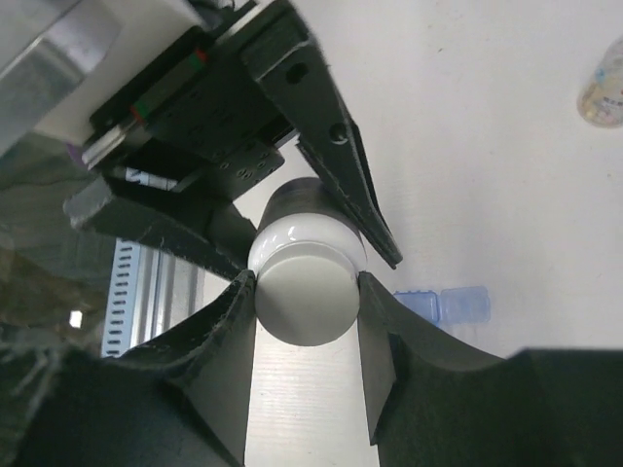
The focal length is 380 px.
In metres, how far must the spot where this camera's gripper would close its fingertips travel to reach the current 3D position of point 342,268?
0.020

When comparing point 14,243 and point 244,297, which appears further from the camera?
point 14,243

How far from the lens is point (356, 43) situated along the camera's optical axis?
1.466 ft

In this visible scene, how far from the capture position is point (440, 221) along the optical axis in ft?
1.183

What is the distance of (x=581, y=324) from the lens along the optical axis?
305 millimetres

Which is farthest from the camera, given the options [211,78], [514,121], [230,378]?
[514,121]

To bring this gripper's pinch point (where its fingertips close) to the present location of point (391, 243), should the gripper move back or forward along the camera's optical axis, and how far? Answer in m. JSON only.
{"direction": "forward", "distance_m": 0.032}

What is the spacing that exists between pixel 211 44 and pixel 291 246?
7.2 cm

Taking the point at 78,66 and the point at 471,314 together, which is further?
the point at 471,314

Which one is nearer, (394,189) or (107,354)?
(394,189)

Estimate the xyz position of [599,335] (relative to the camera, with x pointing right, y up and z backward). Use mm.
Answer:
(229, -79, -300)

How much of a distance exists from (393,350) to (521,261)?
11.50 inches

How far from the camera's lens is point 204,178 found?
176 mm

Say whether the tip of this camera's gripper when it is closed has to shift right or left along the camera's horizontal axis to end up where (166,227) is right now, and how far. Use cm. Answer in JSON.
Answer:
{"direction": "left", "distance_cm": 5.5}

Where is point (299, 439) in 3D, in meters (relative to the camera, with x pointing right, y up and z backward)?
(-0.012, -0.184, -0.340)

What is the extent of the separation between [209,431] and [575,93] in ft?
1.414

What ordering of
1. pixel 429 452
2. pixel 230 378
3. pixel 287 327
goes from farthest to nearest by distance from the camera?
pixel 287 327, pixel 230 378, pixel 429 452

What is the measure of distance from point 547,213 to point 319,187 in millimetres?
256

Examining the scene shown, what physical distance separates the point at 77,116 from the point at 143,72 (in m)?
0.026

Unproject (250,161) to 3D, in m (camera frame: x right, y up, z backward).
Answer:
(-0.031, 0.037, -0.186)

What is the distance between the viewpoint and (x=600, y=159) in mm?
337

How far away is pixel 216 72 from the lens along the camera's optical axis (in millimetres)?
119

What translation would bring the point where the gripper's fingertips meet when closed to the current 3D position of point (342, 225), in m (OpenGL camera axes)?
(0.013, 0.022, -0.005)

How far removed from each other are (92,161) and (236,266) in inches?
2.76

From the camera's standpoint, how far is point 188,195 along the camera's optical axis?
0.558 feet

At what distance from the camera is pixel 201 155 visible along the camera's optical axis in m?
0.154

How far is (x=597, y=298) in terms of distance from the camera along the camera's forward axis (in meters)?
0.307
